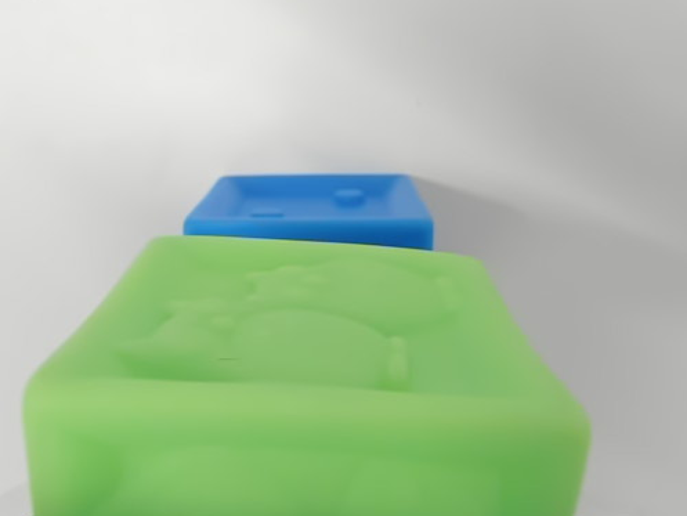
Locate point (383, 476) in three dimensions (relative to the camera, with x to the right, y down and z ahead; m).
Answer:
(0.004, 0.022, 0.072)

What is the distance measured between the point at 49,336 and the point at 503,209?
140 mm

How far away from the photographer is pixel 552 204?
20.3cm

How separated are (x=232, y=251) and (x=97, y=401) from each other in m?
0.038

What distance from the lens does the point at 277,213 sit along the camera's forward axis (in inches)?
6.28

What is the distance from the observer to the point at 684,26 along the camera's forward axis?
7.51 inches

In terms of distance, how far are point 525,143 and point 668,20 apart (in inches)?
1.87

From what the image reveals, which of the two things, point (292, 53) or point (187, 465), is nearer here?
point (187, 465)

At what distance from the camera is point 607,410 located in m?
0.219

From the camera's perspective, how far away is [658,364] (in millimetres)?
216

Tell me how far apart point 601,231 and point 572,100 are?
39 mm

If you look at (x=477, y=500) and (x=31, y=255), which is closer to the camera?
(x=477, y=500)

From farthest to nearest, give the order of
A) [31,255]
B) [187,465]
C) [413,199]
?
[31,255], [413,199], [187,465]

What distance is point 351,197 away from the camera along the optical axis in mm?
179

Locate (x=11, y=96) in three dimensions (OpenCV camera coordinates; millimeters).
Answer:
(-92, -45, 191)

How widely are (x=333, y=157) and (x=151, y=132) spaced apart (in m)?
0.052

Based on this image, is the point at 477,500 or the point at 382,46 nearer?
the point at 477,500

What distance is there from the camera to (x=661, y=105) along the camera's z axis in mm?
196

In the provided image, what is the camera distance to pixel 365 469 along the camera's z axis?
72 mm

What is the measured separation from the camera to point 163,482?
0.235 ft

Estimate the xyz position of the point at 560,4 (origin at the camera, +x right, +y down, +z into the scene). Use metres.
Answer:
(0.057, -0.067, 0.189)

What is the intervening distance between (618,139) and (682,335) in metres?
0.063

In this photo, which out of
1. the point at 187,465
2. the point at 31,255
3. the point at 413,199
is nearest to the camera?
the point at 187,465
